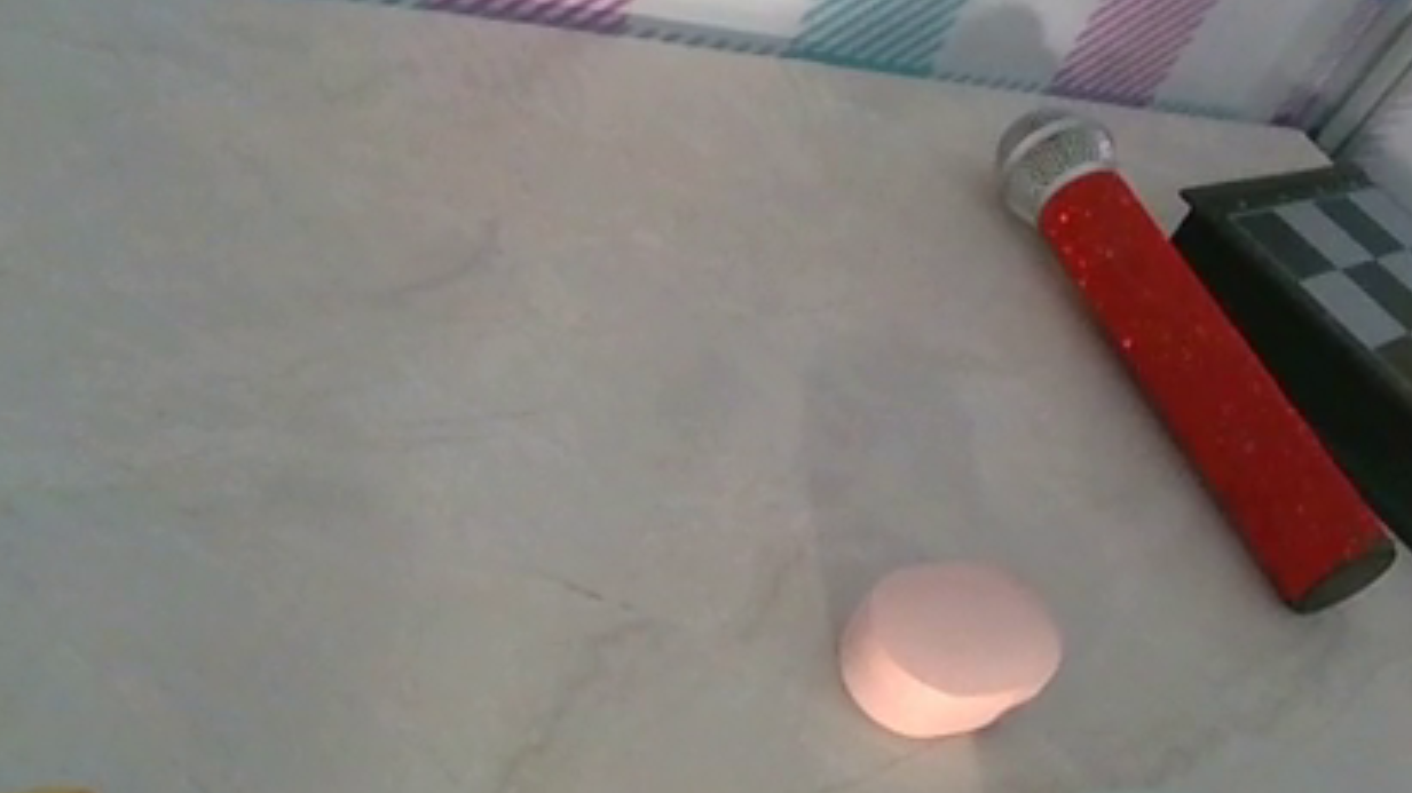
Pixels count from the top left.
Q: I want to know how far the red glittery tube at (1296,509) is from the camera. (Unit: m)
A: roughly 0.453 m
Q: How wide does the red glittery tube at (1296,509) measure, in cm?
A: roughly 4.0 cm
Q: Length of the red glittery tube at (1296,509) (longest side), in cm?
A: roughly 18.8 cm
